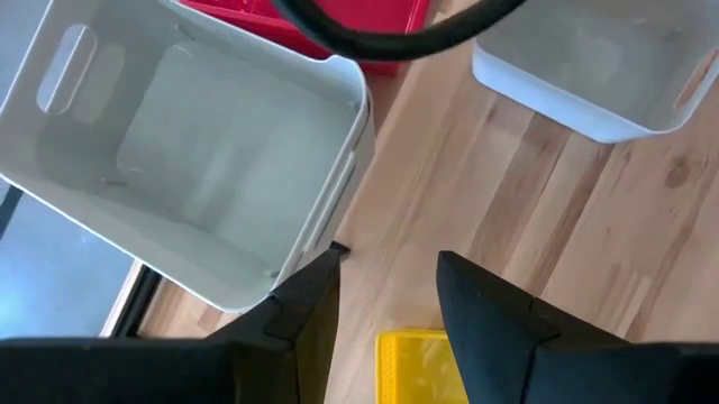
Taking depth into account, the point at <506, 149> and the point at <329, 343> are 364 mm apart.
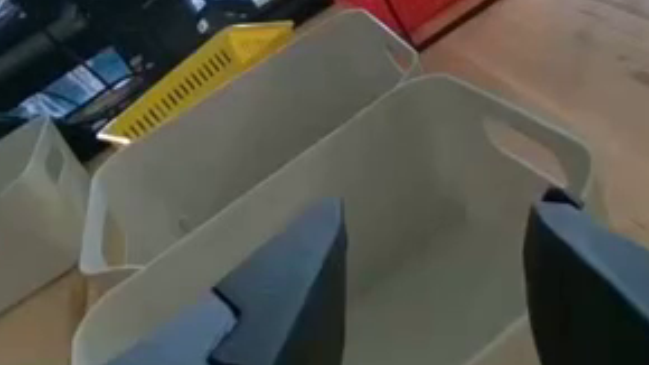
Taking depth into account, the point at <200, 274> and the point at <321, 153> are 76 mm apart.
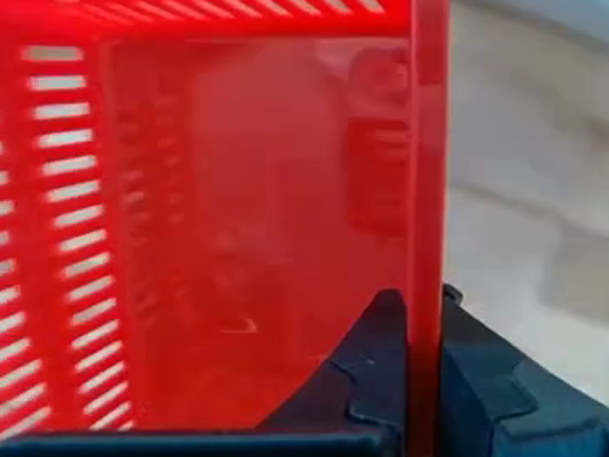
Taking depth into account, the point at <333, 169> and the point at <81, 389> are 102 mm apart.
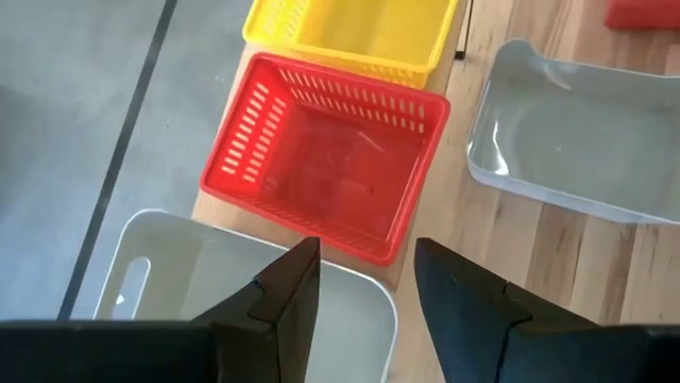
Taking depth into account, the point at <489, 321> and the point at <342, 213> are 221 mm apart.
